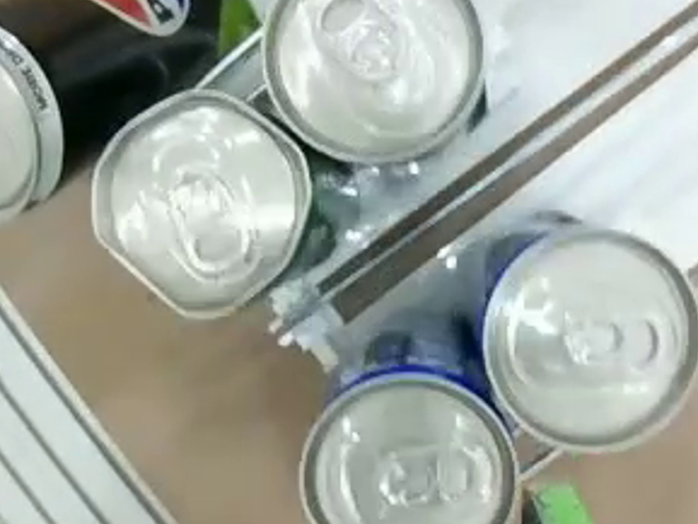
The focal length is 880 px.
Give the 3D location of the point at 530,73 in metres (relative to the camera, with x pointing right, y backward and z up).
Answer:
(0.067, -0.319, 0.070)

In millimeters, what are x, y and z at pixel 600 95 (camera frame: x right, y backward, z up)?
(94, -317, 63)

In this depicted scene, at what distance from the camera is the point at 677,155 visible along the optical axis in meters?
0.316

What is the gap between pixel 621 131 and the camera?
0.320 m

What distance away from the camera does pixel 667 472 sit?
32.1 cm

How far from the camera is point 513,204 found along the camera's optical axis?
1.067 ft

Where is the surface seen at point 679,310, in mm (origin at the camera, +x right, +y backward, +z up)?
(77, -194, -11)

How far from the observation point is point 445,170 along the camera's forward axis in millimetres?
322

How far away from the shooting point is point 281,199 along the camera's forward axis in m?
0.208

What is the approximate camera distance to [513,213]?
33.1 centimetres

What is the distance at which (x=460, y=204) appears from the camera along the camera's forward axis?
32.0 cm

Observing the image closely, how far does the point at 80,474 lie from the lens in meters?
0.568
